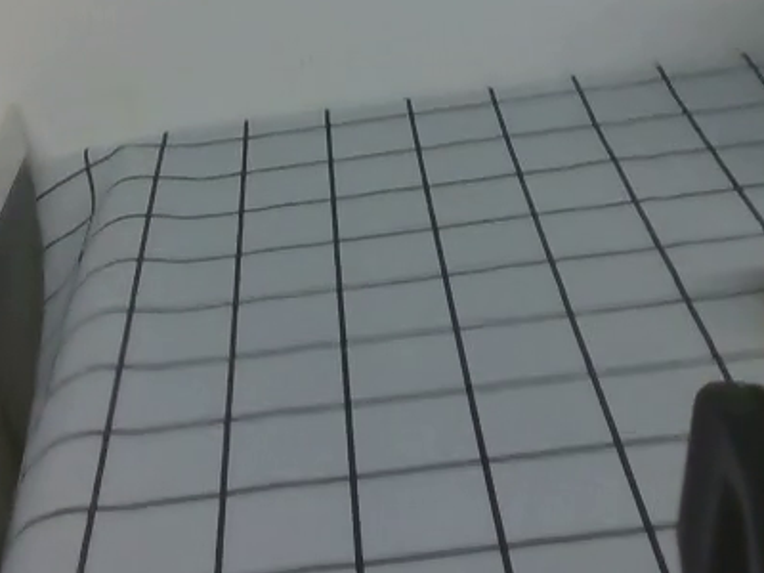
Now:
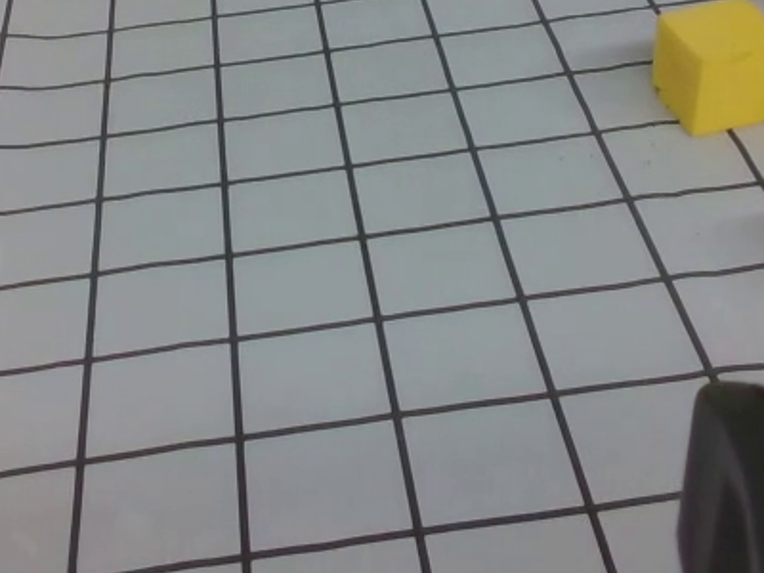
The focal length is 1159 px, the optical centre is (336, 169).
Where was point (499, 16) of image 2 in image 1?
[614, 241]
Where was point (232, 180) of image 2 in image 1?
[355, 402]
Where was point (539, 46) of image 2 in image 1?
[656, 272]
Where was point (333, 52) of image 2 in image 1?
[451, 275]
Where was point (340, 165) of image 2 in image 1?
[461, 389]
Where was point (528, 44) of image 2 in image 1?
[644, 270]
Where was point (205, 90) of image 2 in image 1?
[328, 312]
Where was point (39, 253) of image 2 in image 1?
[171, 473]
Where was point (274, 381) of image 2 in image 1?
out of view
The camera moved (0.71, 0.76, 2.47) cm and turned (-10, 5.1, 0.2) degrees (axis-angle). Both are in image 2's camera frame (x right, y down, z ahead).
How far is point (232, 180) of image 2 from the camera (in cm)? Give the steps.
Match in image 1: (355, 402)
Lens distortion: small
Corrected for the turn = (355, 402) rotated by (10, -5.1, -0.2) degrees = (253, 197)
Disparity in x = 253 - 232 = 21 px
Pixels from centre = 253 - 336 = -83 px
Depth = (focal length * move right - pixels from centre * move ahead) / disparity = (1159 * 0.71 - (-83) * 2.47) / 21 = (822.89 - (-205.01)) / 21 = 1027.9 / 21 = 48.9 cm
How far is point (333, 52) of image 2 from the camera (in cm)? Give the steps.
Match in image 1: (451, 275)
Lens distortion: small
Corrected for the turn = (451, 275) rotated by (10, -5.1, -0.2) degrees = (347, 72)
Disparity in y = 72 - 52 = 20 px
Pixels from centre = 72 - 169 = -97 px
Depth = (focal length * move down - pixels from centre * move ahead) / disparity = (1159 * 0.76 - (-97) * 2.47) / 20 = (880.84 - (-239.59)) / 20 = 1120.43 / 20 = 56.0 cm
